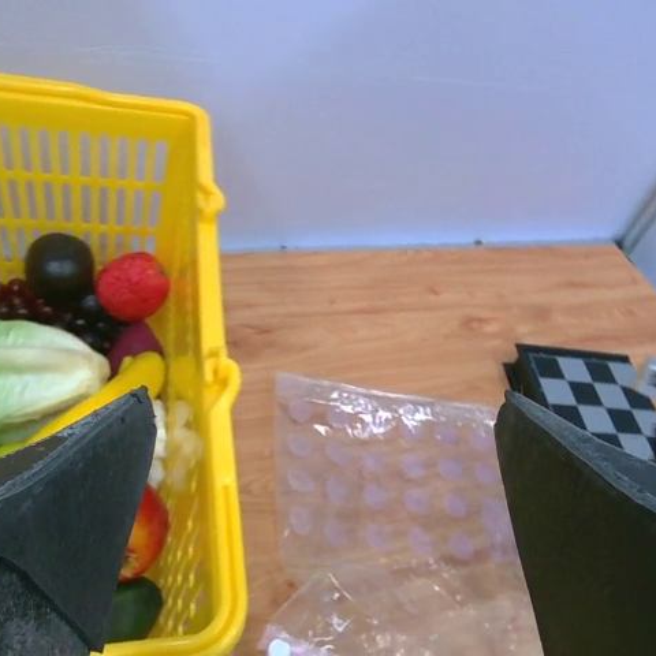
Question: How wide does the hand have to open to take the dark round fruit at (60, 260)? Roughly is fine.
Answer: ~2 inches

Question: So how far away from us is the dark round fruit at (60, 260) in this picture? Roughly is fine.
Answer: ~21 inches

